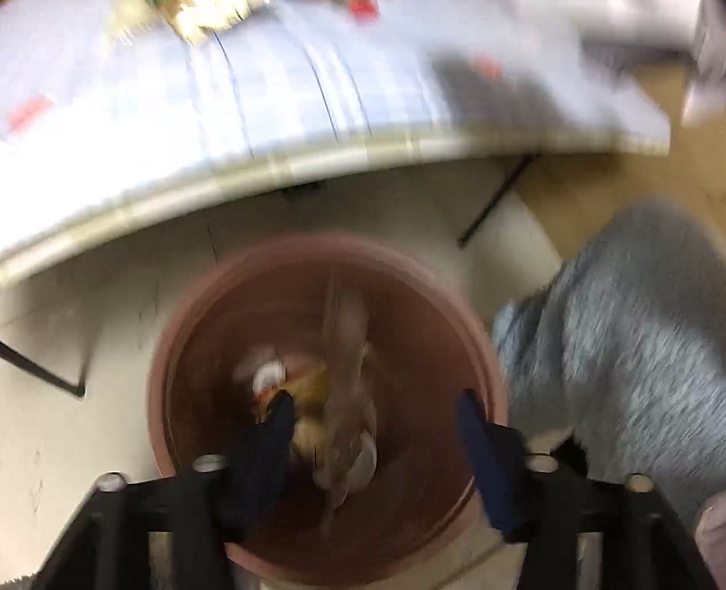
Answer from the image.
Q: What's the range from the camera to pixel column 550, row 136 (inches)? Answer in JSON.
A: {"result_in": 7.4}
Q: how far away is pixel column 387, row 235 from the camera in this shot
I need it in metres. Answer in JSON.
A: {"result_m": 0.708}
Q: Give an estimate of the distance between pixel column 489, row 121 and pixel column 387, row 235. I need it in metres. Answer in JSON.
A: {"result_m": 0.551}
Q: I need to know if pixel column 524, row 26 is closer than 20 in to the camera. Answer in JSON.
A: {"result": true}
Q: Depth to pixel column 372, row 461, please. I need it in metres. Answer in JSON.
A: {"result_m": 0.377}
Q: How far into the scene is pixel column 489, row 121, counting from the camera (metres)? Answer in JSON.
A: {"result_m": 0.158}
